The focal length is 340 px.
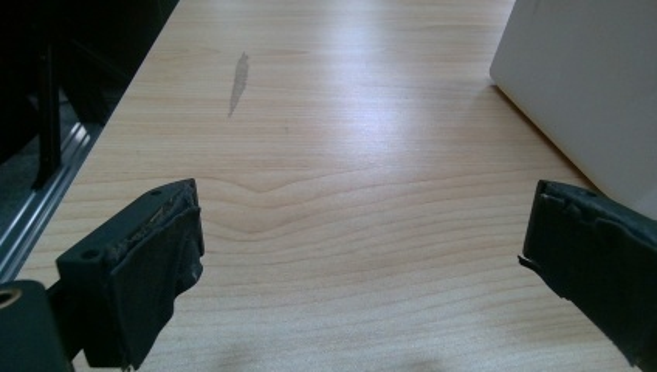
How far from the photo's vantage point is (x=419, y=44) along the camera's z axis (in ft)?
1.039

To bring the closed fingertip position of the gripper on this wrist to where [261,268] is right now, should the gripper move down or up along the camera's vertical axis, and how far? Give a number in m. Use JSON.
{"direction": "down", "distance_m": 0.026}

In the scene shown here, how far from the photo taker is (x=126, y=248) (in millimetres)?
61

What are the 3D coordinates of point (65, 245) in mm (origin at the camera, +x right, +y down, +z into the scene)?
(-109, 25, 138)

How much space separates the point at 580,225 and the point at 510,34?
0.215 metres

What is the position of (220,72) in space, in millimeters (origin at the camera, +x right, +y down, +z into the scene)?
(-81, -86, 252)

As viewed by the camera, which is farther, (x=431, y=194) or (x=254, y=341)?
(x=431, y=194)

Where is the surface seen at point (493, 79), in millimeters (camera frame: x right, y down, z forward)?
(130, -84, 264)

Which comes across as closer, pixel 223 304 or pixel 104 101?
pixel 223 304

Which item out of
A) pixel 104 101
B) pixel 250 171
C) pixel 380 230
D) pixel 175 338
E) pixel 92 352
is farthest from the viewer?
pixel 104 101

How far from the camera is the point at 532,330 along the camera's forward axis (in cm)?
12.6

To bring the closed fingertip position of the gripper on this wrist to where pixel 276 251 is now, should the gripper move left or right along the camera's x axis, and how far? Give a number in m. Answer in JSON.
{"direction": "left", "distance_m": 0.032}

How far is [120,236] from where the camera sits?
0.062 m

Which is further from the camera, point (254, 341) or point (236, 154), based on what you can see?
point (236, 154)

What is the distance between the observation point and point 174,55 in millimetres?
267

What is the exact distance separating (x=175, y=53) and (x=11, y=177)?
1146mm

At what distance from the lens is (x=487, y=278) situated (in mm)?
141

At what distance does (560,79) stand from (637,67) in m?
0.044

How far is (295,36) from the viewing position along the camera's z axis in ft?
1.012

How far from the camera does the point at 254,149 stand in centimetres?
19.1

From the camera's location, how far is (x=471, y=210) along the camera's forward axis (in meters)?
0.169

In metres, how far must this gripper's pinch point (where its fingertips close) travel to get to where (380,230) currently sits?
0.046

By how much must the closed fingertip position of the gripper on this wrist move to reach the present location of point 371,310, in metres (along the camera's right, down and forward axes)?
(0.006, 0.040, 0.014)

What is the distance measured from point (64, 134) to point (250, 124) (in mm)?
1202

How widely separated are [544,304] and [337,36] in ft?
0.896

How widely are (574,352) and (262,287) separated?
0.386 ft

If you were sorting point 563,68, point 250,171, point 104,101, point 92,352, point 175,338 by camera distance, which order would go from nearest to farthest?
point 92,352, point 175,338, point 250,171, point 563,68, point 104,101
